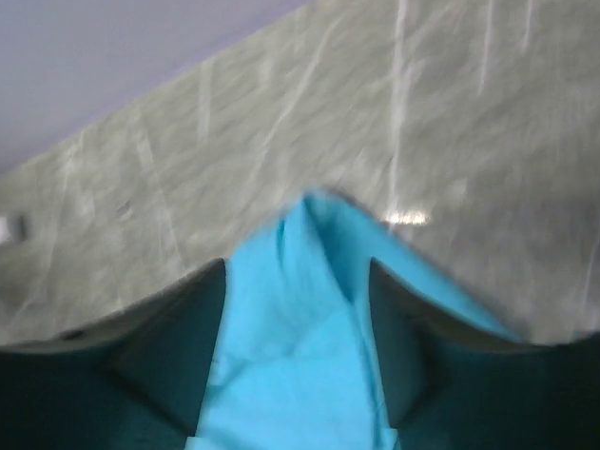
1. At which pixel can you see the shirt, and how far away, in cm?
[292, 358], 25.5 centimetres
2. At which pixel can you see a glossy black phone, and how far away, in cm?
I'd need a view that shows the glossy black phone, and this one doesn't.
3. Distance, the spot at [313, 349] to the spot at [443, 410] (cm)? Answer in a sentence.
It comes to 19.3 centimetres.
